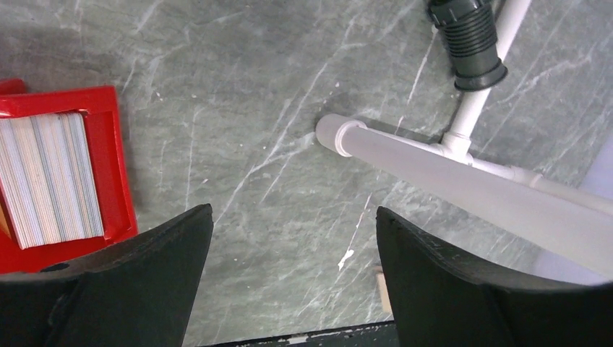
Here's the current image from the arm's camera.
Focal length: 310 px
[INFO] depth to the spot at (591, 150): 643 mm
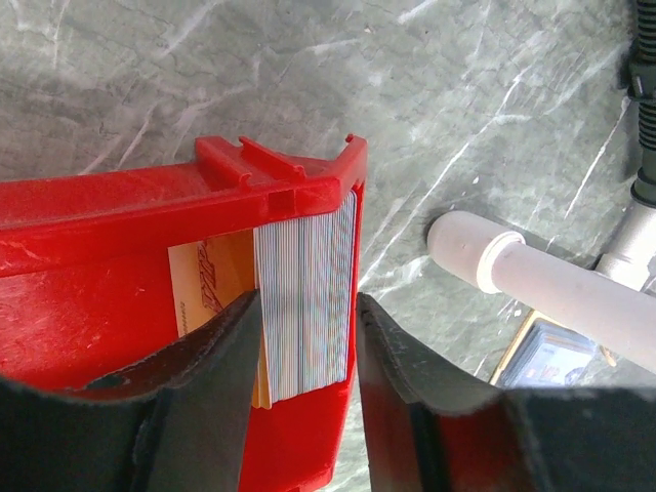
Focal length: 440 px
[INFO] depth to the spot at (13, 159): 148 mm
